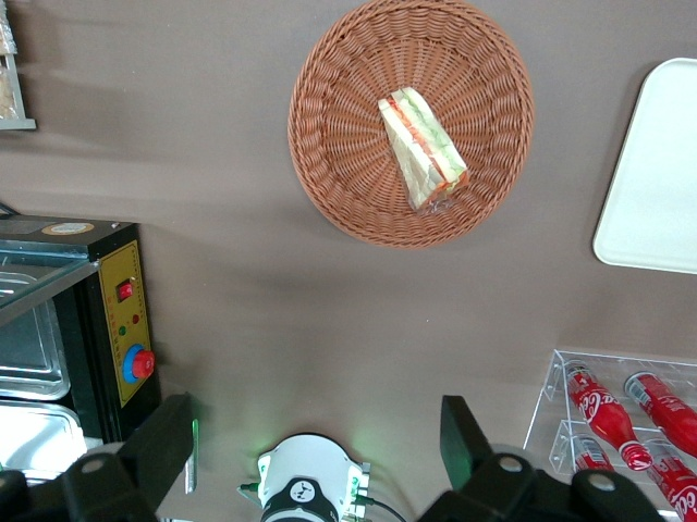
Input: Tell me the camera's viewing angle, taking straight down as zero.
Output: approximately 20°
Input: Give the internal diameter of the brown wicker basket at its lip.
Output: approximately 27.5 cm
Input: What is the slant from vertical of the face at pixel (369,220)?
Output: approximately 31°
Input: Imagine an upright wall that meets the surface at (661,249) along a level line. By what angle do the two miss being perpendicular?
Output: approximately 1°
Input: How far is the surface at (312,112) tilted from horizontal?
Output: approximately 60°
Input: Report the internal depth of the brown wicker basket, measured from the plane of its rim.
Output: approximately 4.6 cm
